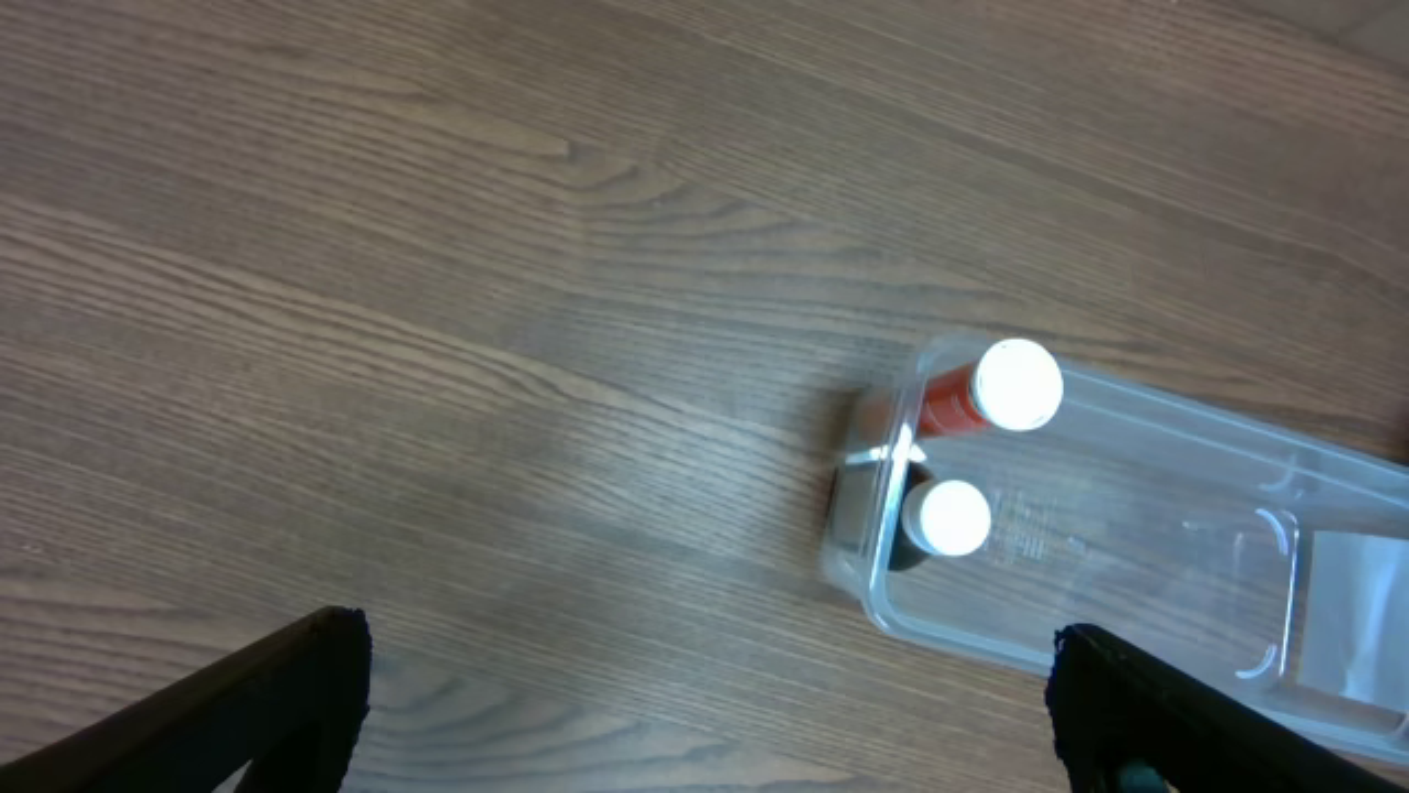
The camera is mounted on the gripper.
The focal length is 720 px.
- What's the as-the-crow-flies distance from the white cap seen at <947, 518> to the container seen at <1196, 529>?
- ~25.1 centimetres
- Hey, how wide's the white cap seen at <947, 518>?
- ~3.4 centimetres
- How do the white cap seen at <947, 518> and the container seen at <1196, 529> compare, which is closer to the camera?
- The white cap
